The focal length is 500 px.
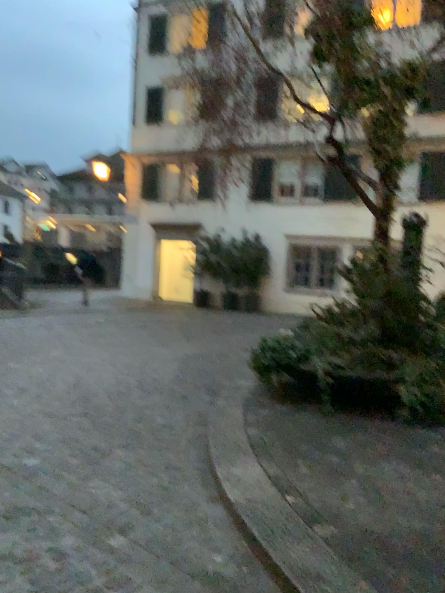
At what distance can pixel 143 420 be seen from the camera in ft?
13.8

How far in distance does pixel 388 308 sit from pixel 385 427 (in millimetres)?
1272

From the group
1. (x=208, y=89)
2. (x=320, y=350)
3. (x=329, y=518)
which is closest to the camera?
(x=329, y=518)

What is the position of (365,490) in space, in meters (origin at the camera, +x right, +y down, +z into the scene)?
(0.79, 1.08, 2.77)

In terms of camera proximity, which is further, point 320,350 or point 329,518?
point 320,350

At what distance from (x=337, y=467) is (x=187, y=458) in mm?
1047

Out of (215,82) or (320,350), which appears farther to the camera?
(320,350)

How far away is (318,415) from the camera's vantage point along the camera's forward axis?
172 inches

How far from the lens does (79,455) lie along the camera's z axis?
348cm

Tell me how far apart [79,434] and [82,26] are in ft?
11.5

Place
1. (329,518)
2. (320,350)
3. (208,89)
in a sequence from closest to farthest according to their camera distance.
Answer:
(329,518), (208,89), (320,350)

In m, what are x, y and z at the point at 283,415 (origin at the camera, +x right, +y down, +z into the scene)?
(0.52, 1.03, 4.29)

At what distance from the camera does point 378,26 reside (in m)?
3.12

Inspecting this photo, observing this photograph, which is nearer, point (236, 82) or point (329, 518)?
point (329, 518)

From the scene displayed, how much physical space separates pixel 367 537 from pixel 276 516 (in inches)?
17.1

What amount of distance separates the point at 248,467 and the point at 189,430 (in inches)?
42.6

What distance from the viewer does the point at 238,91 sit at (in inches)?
170

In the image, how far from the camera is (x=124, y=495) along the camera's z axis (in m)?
2.87

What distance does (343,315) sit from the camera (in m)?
4.97

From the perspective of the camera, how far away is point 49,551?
2.27 meters

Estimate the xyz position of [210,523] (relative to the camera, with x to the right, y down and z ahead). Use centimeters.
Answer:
(-6, 118, 258)

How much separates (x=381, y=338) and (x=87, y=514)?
10.6 ft

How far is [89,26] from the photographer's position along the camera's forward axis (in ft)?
14.3
